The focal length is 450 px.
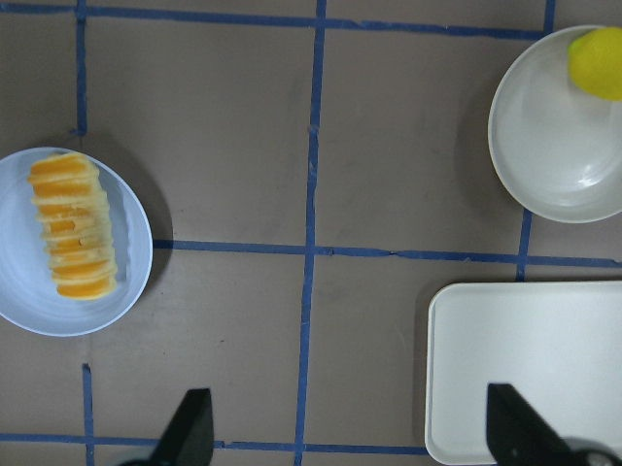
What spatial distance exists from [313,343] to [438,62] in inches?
13.12

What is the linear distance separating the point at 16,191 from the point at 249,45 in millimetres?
290

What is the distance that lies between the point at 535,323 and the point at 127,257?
0.463 metres

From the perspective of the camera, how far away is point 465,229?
498mm

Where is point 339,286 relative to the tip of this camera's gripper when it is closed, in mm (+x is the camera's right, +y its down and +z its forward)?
(18, 3, 346)

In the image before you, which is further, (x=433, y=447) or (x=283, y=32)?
(x=433, y=447)

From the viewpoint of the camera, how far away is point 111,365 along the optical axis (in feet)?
1.693

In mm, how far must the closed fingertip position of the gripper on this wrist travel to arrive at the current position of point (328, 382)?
382

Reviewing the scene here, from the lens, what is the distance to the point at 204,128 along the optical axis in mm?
475

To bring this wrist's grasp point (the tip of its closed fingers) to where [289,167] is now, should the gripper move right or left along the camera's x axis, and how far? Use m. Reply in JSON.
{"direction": "left", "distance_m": 0.037}

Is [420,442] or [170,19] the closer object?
[170,19]

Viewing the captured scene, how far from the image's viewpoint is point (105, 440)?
530 mm

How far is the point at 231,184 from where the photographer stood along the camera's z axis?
19.12 inches

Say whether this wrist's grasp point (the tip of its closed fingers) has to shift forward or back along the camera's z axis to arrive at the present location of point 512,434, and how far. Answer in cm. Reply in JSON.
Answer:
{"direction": "back", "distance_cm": 3.5}

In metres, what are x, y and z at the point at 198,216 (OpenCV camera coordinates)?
(-0.124, -0.019, 0.490)

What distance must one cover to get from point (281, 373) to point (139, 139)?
0.992 ft

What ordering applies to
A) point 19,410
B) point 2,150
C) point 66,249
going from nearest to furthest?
1. point 66,249
2. point 2,150
3. point 19,410

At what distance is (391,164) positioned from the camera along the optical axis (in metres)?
0.485

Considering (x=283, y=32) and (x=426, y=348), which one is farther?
(x=426, y=348)

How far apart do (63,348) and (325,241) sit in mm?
321

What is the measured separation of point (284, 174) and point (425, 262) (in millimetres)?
184

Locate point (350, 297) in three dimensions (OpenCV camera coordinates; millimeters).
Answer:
(42, 73, 508)

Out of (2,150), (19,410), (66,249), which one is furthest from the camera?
(19,410)

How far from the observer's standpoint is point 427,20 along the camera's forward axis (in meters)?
0.464

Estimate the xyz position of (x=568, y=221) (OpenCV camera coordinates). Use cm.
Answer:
(26.7, -1.2, 47.2)

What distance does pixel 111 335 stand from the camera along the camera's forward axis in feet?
1.674

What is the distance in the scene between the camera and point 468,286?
0.505m
